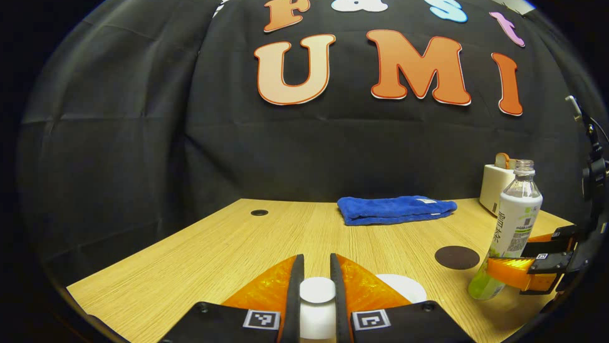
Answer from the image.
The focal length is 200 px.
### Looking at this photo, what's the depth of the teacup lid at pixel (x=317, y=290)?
about 100 millimeters

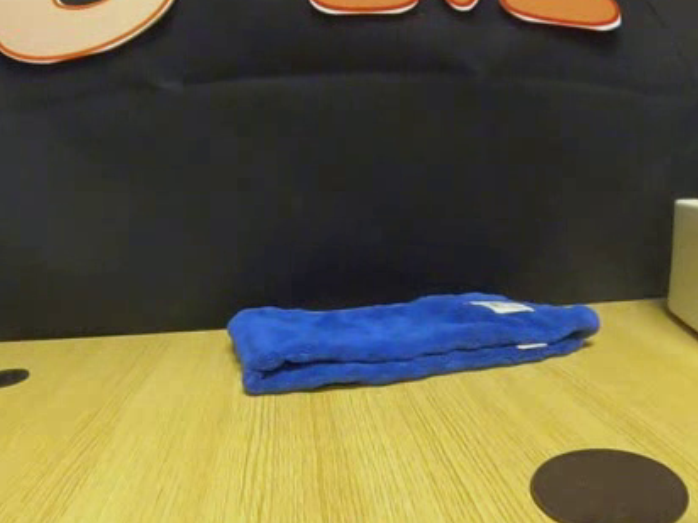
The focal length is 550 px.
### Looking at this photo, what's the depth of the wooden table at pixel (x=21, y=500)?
about 270 millimeters

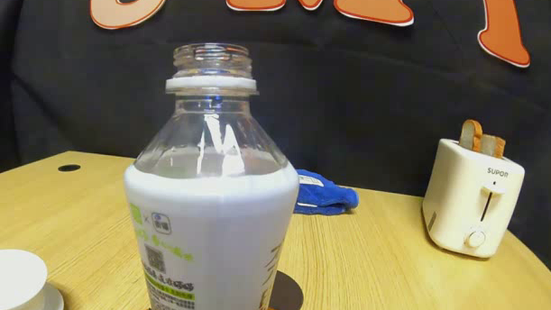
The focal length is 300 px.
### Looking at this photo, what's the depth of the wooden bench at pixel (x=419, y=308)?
about 236 millimeters

